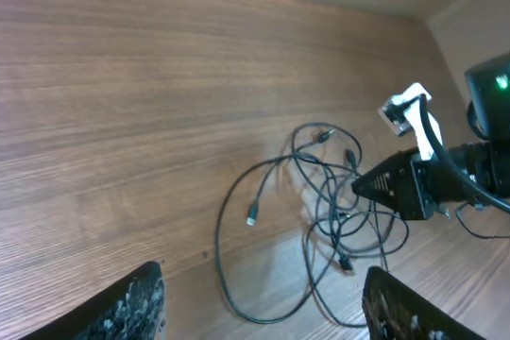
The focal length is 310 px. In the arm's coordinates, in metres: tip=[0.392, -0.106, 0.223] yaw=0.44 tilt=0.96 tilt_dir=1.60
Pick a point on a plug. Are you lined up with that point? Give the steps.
Plug: at (253, 211)
Going straight down, the gripper lands at: (139, 289)
Offset right in the picture ≈ 0.119 m
Offset up in the picture ≈ 0.093 m
Picture right, in the arm's axes = (cos(yaw), sin(yaw)) = (cos(0.44), sin(0.44)) = (0.905, 0.426)
Picture up, in the arm's axes = (-sin(yaw), cos(yaw)) = (-0.426, 0.905)
Move = offset right × picture right + offset up × picture up = 0.119 × (0.905, 0.426) + 0.093 × (-0.426, 0.905) = (0.068, 0.135) m
Goal = tip + move = (0.392, -0.106) + (0.068, 0.135) = (0.460, 0.029) m
Distance to move = √(0.068² + 0.135²) = 0.151 m
Lined up (within 0.02 m)? 0.151 ≥ 0.02, so no
